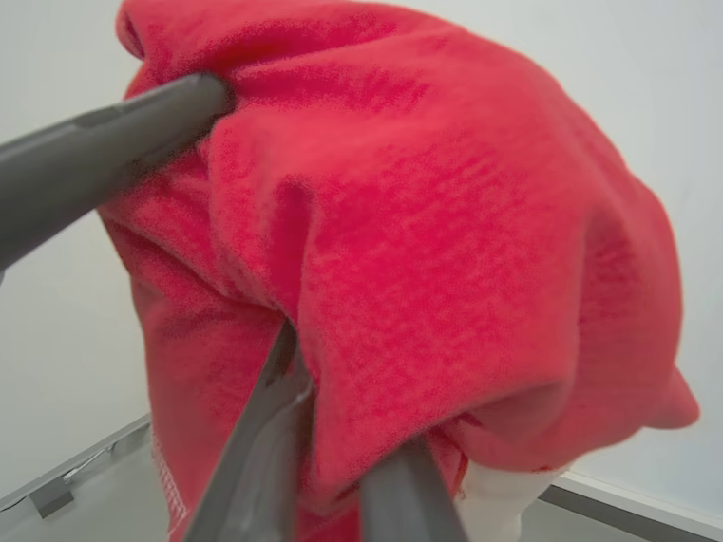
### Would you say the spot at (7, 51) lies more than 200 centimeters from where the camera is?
no

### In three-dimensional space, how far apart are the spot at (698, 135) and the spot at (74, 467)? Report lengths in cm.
108.7 centimeters

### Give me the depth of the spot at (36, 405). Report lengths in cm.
77.2 centimeters

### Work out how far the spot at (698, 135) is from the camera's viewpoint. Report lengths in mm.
462 millimeters

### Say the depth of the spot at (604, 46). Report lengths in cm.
48.9 centimeters

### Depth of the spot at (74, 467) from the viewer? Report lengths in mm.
838 millimeters

